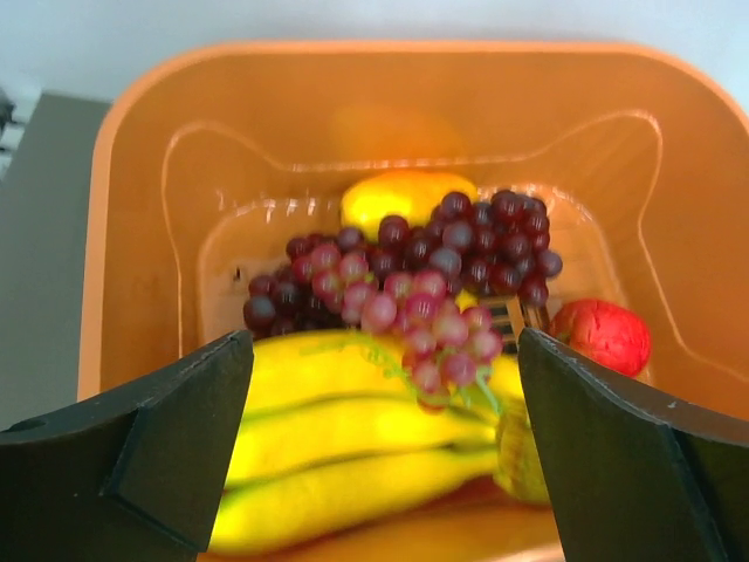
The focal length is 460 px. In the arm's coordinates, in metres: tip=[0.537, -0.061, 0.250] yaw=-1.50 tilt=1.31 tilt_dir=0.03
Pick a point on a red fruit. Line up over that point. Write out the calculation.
Red fruit: at (602, 330)
Where the gripper would land: (353, 399)
Offset right in the picture ≈ 0.173 m
Offset up in the picture ≈ 0.057 m
Picture right, in the arm's axes = (cos(yaw), sin(yaw)) = (cos(-1.50), sin(-1.50)) = (0.071, -0.997)
Picture up, in the arm's axes = (-sin(yaw), cos(yaw)) = (0.997, 0.071)
Move = offset right × picture right + offset up × picture up = 0.173 × (0.071, -0.997) + 0.057 × (0.997, 0.071) = (0.069, -0.168) m
Target = tip + move = (0.537, -0.061) + (0.069, -0.168) = (0.606, -0.229) m
Length of the move = √(0.069² + (-0.168)²) = 0.182 m
Lined up before moving (within 0.02 m)? 0.182 ≥ 0.02, so no
